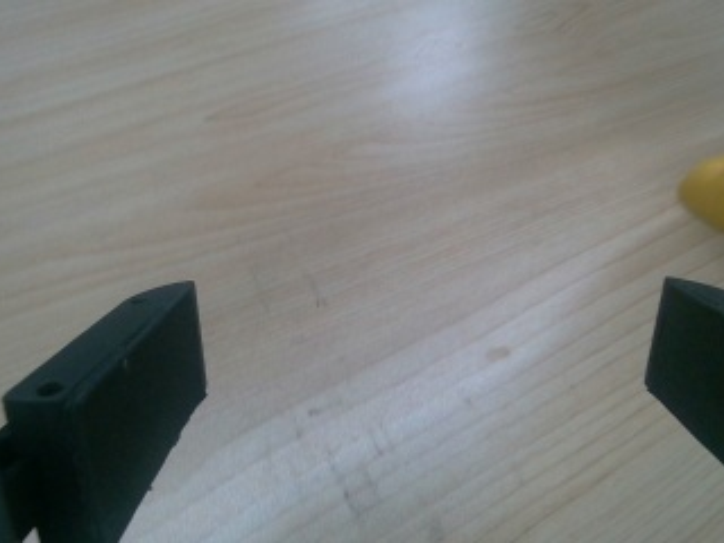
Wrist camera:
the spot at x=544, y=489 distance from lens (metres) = 0.164
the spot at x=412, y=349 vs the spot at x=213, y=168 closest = spot at x=412, y=349
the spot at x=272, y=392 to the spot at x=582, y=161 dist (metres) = 0.185
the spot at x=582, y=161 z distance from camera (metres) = 0.244
